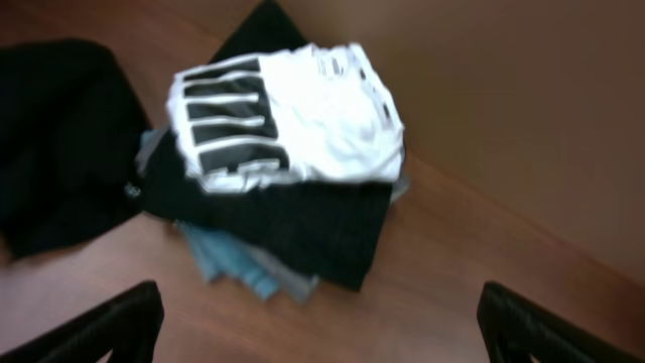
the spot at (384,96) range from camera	35 centimeters
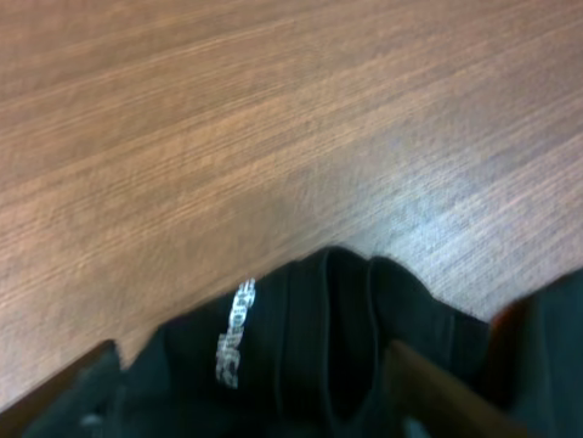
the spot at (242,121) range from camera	19 centimeters
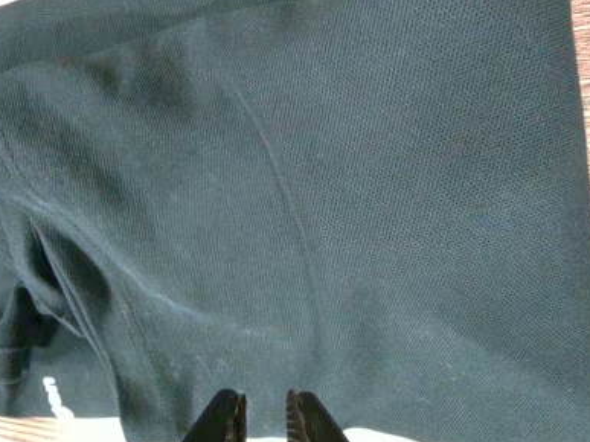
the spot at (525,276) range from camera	15 centimeters
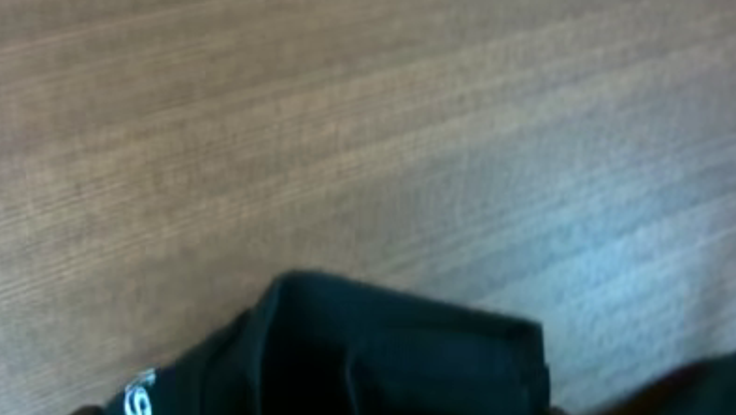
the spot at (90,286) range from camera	18 centimeters
